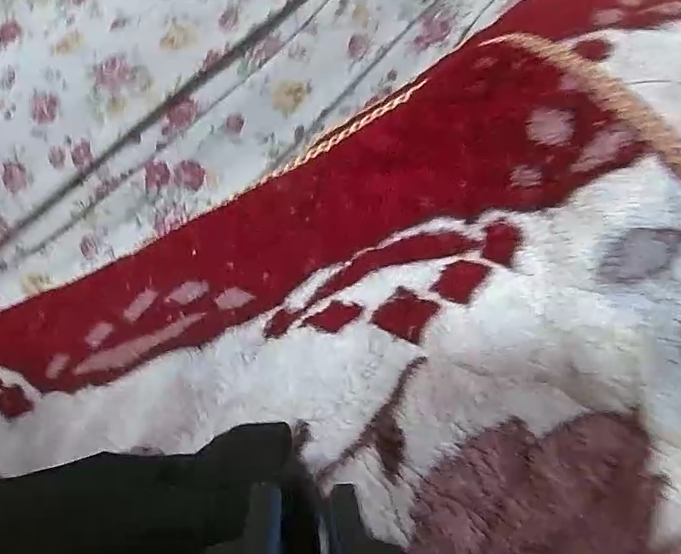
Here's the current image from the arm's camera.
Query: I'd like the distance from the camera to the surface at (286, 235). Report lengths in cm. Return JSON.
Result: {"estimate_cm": 29}
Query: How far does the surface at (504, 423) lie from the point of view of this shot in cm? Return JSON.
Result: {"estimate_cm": 17}
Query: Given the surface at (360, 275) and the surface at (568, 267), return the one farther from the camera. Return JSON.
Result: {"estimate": "surface at (360, 275)"}
